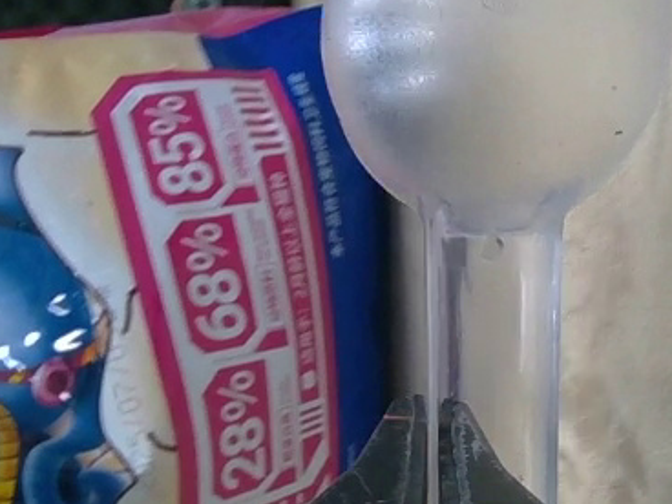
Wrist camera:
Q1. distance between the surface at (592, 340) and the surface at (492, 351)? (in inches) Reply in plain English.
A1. The distance separating the surface at (592, 340) and the surface at (492, 351) is roughly 1.6 inches.

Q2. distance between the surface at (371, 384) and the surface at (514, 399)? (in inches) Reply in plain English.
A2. The distance separating the surface at (371, 384) and the surface at (514, 399) is roughly 3.4 inches.

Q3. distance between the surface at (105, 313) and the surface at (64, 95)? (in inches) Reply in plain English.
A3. The distance separating the surface at (105, 313) and the surface at (64, 95) is roughly 2.7 inches.

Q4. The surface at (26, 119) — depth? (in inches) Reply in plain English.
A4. The distance from the camera to the surface at (26, 119) is 9.7 inches.

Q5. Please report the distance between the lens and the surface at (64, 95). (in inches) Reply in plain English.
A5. The surface at (64, 95) appears at a camera distance of 10.0 inches.

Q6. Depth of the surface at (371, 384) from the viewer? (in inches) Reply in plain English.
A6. In this image, the depth of the surface at (371, 384) is roughly 11.0 inches.

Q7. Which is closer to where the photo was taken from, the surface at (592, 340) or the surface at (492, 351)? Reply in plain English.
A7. Of the surface at (592, 340) and the surface at (492, 351), nearest the camera position is the surface at (592, 340).

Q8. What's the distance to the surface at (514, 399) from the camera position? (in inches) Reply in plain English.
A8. The scene depth at the surface at (514, 399) is 7.8 inches.

